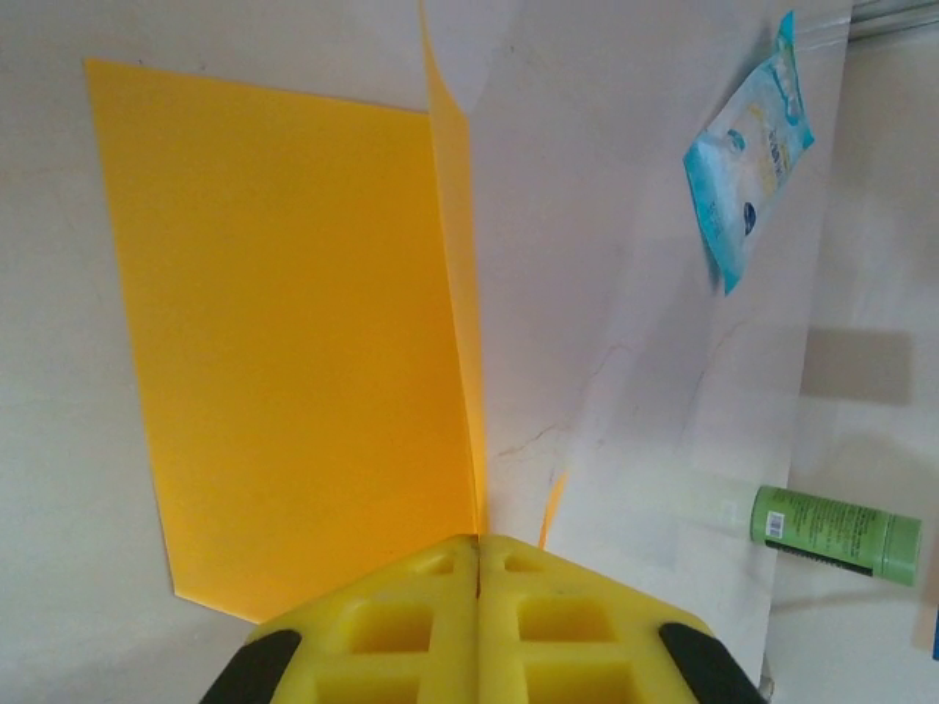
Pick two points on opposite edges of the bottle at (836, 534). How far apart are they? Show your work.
Real span ≈ 4.8 cm
Opposite edges: (829, 563), (844, 502)
Span in the image = √((844 - 829)² + (563 - 502)²) = 63 px
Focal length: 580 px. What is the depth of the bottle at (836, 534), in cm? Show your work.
Distance from the camera = focal length · real span / span in the image = 580 · 4.8 / 63 = 44.2 cm
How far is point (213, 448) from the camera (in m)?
0.119
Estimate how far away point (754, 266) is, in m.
0.405
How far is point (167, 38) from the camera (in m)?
0.105
